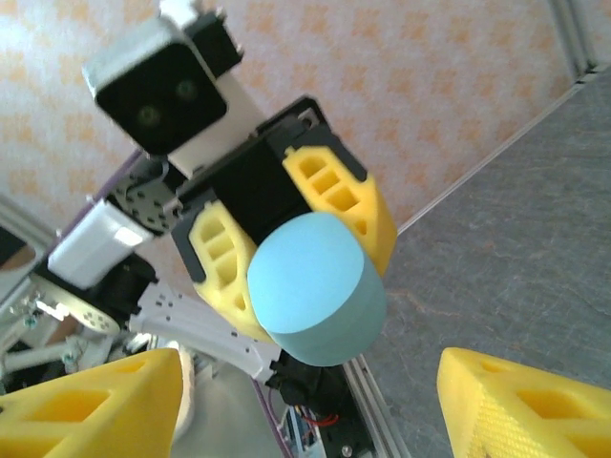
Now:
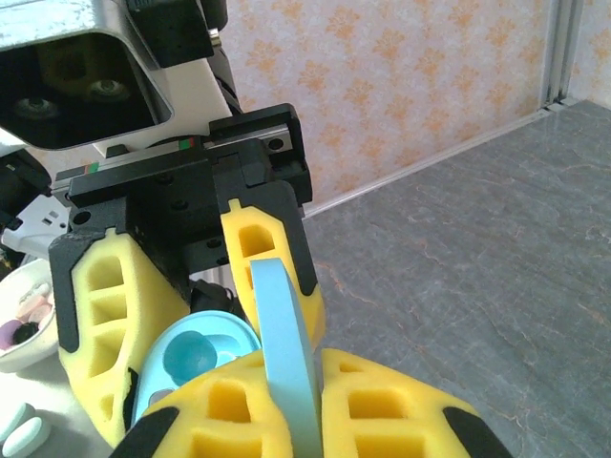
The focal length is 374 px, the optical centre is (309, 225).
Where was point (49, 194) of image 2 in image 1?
[155, 281]
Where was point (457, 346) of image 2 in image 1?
[556, 334]
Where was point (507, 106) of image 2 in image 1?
[538, 94]
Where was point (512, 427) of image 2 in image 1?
out of view
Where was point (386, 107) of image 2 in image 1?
[417, 134]
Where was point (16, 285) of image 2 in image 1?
hidden
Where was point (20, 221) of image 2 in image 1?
[140, 308]
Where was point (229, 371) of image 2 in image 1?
moved
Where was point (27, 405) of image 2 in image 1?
out of view
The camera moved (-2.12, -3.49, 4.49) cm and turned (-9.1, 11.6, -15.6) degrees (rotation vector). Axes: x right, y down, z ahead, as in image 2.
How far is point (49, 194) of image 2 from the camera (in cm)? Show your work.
Same point in image 1: (155, 281)
Lens distortion: small
With the camera's turn undone = (155, 281) rotated by (9.1, -11.6, 15.6) degrees = (56, 165)
Disparity in y = 165 − 194 = -29 px
Pixels from centre = 165 − 225 = -60 px
Depth = (focal length × move down − pixels from centre × move ahead) ÷ disparity = (374 × (-3.49) − (-60) × 4.49) ÷ (-29) = (-1305.26 − (-269.4)) ÷ (-29) = -1035.86 ÷ (-29) = 35.7 cm
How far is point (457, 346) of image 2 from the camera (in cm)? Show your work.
Same point in image 1: (556, 334)
Lens distortion: small
With the camera's turn undone = (556, 334) rotated by (9.1, -11.6, 15.6) degrees = (428, 310)
Disparity in y = 310 − 346 = -36 px
Pixels from centre = 310 − 225 = 85 px
Depth = (focal length × move down − pixels from centre × move ahead) ÷ disparity = (374 × (-3.49) − 85 × 4.49) ÷ (-36) = (-1305.26 − 381.65) ÷ (-36) = -1686.91 ÷ (-36) = 46.9 cm
